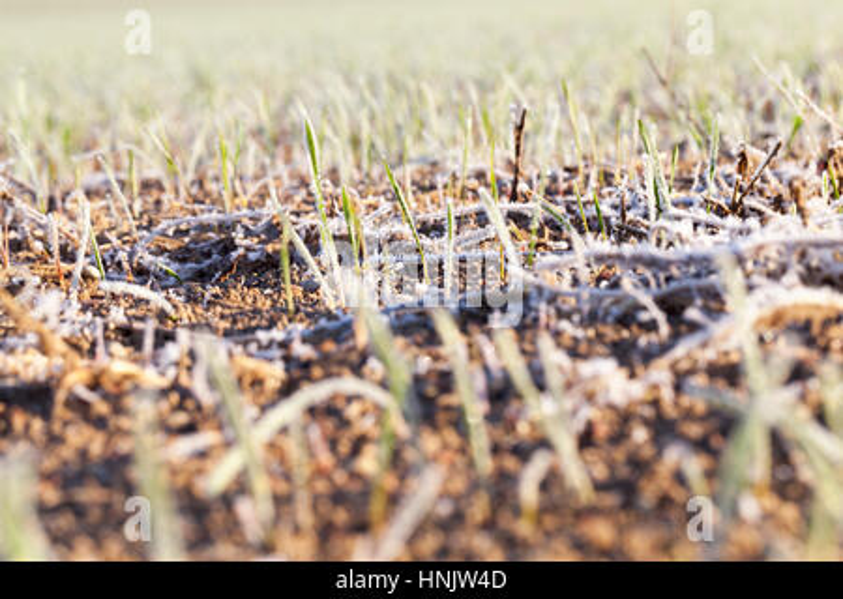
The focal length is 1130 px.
### Please determine how far apart the seedling located at (240, 431) and the rye sprout located at (398, 395) are. Give it in m.
About 0.048 m.

### How long is the rye sprout located at (398, 395) at its longest point, in m?
About 0.060 m.

